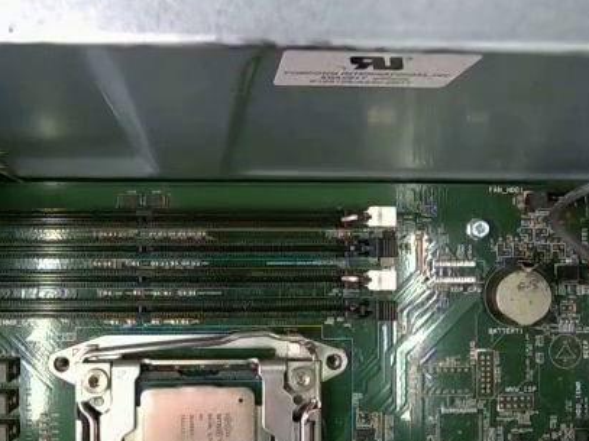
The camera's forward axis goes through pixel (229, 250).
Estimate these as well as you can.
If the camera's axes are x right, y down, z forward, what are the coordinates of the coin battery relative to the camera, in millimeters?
(100, 15, 198)
